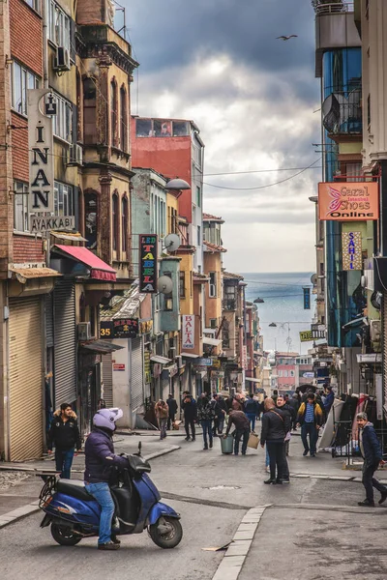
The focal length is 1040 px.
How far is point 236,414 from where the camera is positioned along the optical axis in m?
29.0

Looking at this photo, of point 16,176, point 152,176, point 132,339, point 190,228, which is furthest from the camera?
point 190,228

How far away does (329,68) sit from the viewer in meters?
45.5

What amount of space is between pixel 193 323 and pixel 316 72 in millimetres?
16086

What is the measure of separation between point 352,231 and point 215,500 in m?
23.6

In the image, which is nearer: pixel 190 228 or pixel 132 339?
pixel 132 339

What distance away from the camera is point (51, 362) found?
96.8 ft

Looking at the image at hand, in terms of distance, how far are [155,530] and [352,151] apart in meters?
27.9

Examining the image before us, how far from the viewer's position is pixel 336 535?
13430 millimetres

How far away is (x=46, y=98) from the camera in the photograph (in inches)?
1075

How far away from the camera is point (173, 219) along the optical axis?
6259 centimetres

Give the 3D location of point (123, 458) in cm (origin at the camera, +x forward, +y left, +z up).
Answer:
(1266, 86, -206)

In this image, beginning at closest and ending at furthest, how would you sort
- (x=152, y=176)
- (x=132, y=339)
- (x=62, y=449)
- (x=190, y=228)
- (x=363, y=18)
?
(x=62, y=449) < (x=363, y=18) < (x=132, y=339) < (x=152, y=176) < (x=190, y=228)

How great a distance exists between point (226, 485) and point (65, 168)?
14426 mm

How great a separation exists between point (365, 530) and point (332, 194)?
43.4 ft

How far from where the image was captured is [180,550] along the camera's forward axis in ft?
42.1

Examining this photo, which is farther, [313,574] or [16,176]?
[16,176]

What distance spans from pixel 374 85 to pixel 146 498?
17.0 metres

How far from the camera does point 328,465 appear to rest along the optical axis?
2523cm

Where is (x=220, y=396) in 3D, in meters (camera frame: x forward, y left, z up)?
(35.38, -0.91, -3.64)

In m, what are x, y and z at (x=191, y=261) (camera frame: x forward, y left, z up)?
(65.38, 0.15, 1.80)

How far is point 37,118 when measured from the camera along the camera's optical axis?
2369 cm

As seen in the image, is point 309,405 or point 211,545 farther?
point 309,405
